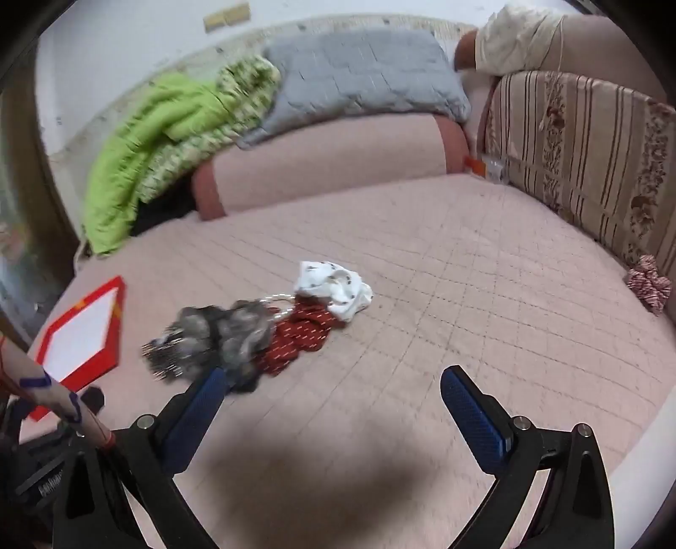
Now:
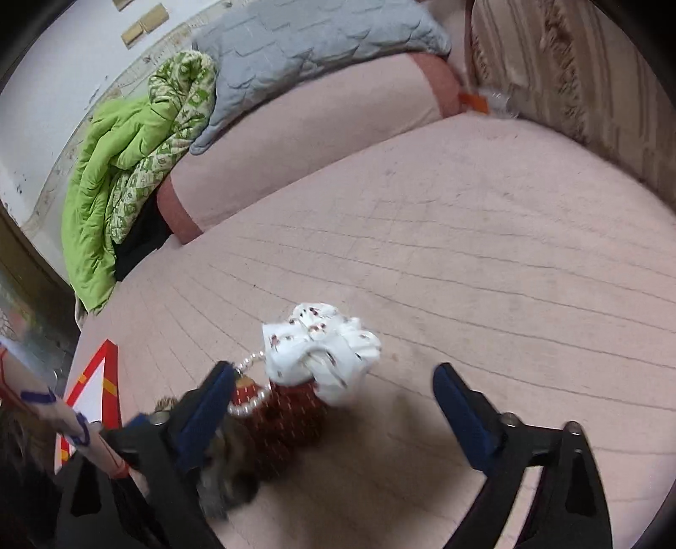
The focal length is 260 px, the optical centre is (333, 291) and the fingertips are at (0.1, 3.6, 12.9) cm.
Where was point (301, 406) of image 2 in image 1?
[317, 315]
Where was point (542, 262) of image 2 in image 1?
[492, 272]
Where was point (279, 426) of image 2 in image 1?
[294, 325]
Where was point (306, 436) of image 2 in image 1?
[314, 338]
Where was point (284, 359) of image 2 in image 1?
[318, 277]
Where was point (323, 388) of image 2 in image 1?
[336, 304]
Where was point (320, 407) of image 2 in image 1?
[330, 318]
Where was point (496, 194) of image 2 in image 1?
[469, 230]
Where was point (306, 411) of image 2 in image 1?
[320, 318]
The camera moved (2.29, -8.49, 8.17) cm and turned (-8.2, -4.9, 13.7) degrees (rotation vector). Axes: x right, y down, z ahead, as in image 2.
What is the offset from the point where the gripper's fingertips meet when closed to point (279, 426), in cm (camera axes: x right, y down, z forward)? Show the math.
Match in image 1: (294, 325)
Lens distortion: too large to triangulate
Depth by eye ≈ 15.3 cm
Right of the camera ≈ -3.6 cm
Down from the camera ≈ 9.0 cm
Offset = (right, down, depth) - fingertips = (-3.6, 9.0, 15.3) - (0.1, 3.6, 12.9) = (-3.7, 5.4, 2.4) cm
Would the fingertips close on that exact spot? no
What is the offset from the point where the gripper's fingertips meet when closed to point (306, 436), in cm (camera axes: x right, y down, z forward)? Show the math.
Match in image 1: (314, 338)
Lens distortion: too large to triangulate
Depth by eye ≈ 15.3 cm
Right of the camera ≈ -1.8 cm
Down from the camera ≈ 9.6 cm
Offset = (right, down, depth) - fingertips = (-1.8, 9.6, 15.3) - (0.1, 3.6, 12.9) = (-1.9, 6.0, 2.4) cm
Would the fingertips close on that exact spot? no
